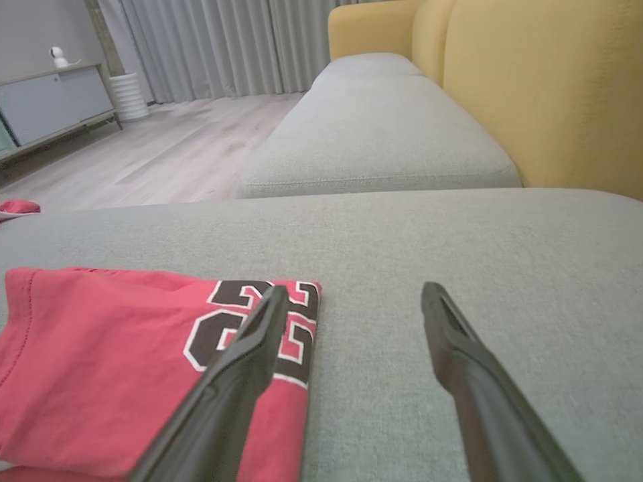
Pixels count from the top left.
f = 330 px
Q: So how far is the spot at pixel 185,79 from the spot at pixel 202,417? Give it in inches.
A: 170.4in
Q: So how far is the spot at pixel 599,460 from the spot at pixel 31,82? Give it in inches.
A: 116.6in
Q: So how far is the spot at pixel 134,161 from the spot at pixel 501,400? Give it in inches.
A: 93.0in
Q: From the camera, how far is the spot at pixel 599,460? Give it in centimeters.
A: 14.7cm
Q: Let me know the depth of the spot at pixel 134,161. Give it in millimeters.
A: 2074mm
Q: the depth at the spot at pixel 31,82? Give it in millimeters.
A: 2146mm
